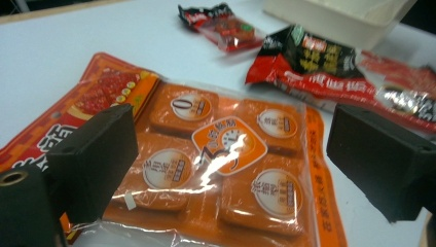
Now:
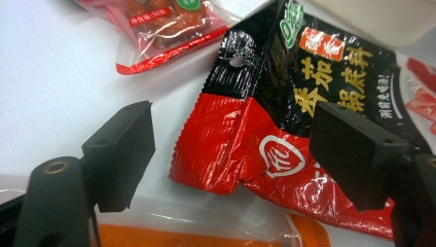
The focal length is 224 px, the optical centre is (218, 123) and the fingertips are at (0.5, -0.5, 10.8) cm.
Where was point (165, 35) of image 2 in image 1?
[236, 39]
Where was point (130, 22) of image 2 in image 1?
[221, 34]
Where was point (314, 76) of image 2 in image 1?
[310, 56]
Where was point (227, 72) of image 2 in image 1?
[267, 50]
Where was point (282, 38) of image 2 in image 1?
[293, 39]
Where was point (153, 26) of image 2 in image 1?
[232, 36]
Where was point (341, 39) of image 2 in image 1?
[324, 43]
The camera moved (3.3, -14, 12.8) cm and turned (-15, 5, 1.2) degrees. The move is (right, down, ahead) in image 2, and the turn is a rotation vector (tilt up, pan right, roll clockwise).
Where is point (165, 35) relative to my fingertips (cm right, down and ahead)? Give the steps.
Match in image 1: (236, 39)
Lens distortion: small
Corrected for the turn = (236, 39) rotated by (15, -5, -1.2) degrees = (215, -37)
Parallax in y = -37 - 35 = -72 px
Pixels from centre = -37 - 123 = -160 px
Depth = (focal length * move down - pixels from centre * move ahead) / parallax = (224 * (-14) - (-160) * 12.8) / (-72) = (-3136 - (-2048)) / (-72) = -1088 / (-72) = 15.1 cm
Right of the camera = (x - centre x) * depth / focal length = (165 - 218) * 15.1 / 224 = -3.6 cm
Down from the camera = (y - centre y) * depth / focal length = (35 - 123) * 15.1 / 224 = -5.9 cm
From the fingertips = (right, down, depth) - fingertips = (-3.6, -5.9, 15.1) - (0.5, -0.5, 10.8) = (-4.1, -5.4, 4.3) cm
Would closing now pinch that exact spot? no
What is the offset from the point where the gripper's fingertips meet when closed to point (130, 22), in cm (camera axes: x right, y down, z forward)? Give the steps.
Match in image 1: (221, 34)
Lens distortion: small
Corrected for the turn = (221, 34) rotated by (15, -5, -1.2) degrees = (197, -44)
Parallax in x = 197 - 130 = 67 px
Pixels from centre = 197 - 218 = -21 px
Depth = (focal length * move right - pixels from centre * move ahead) / parallax = (224 * 3.3 - (-21) * 12.8) / 67 = (739.2 - (-268.8)) / 67 = 1008 / 67 = 15.0 cm
Right of the camera = (x - centre x) * depth / focal length = (130 - 218) * 15.0 / 224 = -5.9 cm
Down from the camera = (y - centre y) * depth / focal length = (22 - 123) * 15.0 / 224 = -6.8 cm
From the fingertips = (right, down, depth) - fingertips = (-5.9, -6.8, 15.0) - (0.5, -0.5, 10.8) = (-6.4, -6.3, 4.2) cm
Would closing now pinch that exact spot? no
